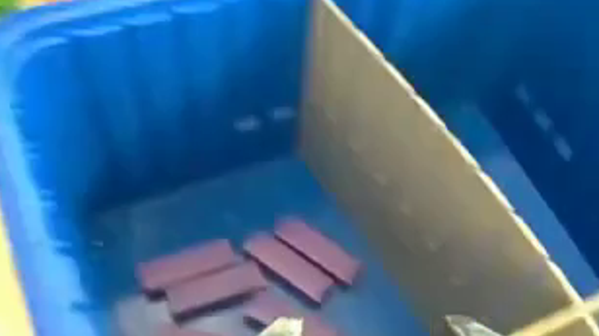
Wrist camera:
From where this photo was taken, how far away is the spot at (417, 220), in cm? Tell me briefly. Measured from the camera, the spot at (417, 220) is 44.8cm away.
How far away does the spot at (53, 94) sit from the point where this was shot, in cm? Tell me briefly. The depth of the spot at (53, 94) is 39.8cm.
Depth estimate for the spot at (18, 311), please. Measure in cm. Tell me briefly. The estimated depth of the spot at (18, 311) from the camera is 47.5cm.
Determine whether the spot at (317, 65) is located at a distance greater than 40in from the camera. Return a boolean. false
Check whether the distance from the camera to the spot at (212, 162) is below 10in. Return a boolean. false
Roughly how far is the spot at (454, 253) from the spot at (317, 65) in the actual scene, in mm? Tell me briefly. Straight-line distance, the spot at (454, 253) to the spot at (317, 65): 169mm.
